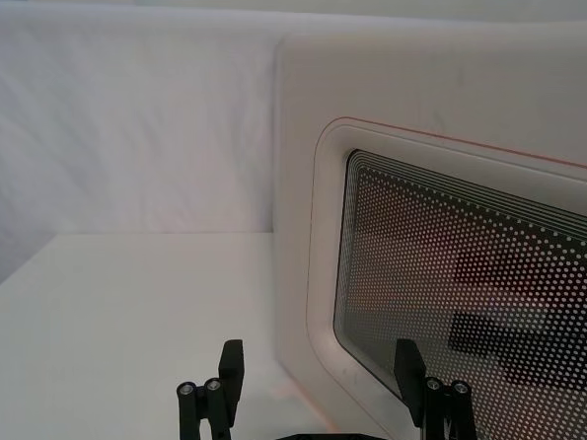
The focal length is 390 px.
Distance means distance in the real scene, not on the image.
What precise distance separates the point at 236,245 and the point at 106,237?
18.2 cm

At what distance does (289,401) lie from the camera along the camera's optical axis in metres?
0.295

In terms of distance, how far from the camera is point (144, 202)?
544 mm

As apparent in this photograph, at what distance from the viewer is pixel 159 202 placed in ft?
1.792

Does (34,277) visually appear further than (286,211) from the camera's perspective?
Yes

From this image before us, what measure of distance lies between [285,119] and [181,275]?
11.15 inches

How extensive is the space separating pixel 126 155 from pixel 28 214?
16.2 cm

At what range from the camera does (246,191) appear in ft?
1.820

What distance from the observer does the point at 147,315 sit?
38.7cm

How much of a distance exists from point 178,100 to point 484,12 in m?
0.488

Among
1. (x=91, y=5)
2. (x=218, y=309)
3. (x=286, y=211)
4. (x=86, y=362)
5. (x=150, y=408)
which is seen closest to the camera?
(x=286, y=211)

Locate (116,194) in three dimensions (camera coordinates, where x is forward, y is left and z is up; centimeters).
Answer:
(53.5, 24.1, 3.4)

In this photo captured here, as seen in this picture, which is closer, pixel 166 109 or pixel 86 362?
pixel 86 362

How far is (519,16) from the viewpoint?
611 millimetres

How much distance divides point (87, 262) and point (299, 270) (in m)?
0.329

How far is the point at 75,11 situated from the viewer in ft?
1.447

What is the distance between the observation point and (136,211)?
548 mm

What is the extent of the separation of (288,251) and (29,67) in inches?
16.43

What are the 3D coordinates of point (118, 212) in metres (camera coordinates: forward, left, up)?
(0.545, 0.243, 0.010)

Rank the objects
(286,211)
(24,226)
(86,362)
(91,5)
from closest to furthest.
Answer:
(286,211) < (86,362) < (91,5) < (24,226)

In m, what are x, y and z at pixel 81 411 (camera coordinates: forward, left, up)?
(0.283, 0.154, -0.139)

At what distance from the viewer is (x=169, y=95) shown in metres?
0.488

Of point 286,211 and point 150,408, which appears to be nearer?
point 286,211
